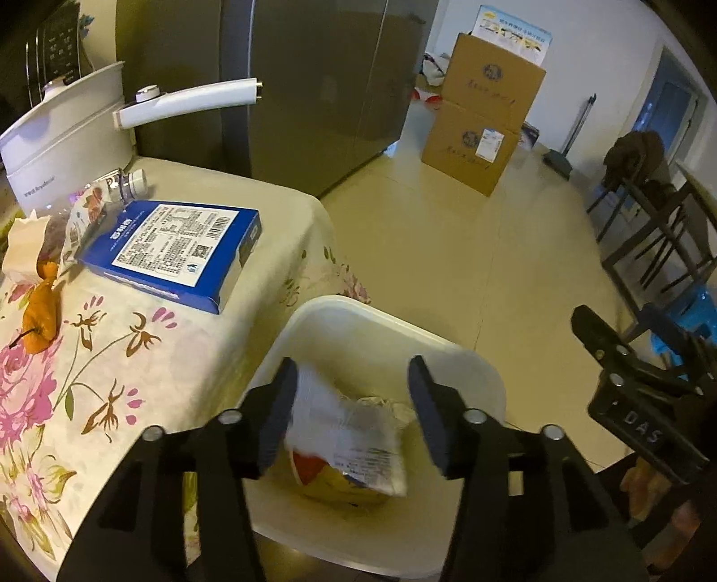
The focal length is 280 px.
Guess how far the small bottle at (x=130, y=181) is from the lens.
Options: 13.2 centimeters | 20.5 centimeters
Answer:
20.5 centimeters
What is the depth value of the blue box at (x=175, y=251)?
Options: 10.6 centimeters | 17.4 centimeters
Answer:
17.4 centimeters
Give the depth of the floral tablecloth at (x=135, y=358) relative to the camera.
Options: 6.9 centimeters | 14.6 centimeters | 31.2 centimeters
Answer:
14.6 centimeters
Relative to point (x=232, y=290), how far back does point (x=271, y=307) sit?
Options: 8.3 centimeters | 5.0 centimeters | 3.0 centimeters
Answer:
3.0 centimeters
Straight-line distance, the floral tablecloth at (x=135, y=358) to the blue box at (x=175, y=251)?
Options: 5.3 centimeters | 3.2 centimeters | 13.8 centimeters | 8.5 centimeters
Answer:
8.5 centimeters
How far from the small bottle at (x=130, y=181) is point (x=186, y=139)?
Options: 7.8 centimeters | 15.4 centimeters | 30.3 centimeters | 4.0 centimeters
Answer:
30.3 centimeters
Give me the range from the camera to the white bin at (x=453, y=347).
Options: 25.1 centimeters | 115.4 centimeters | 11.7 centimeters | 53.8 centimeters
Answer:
25.1 centimeters
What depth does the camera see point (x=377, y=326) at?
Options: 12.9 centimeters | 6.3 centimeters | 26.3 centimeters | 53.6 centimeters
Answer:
26.3 centimeters
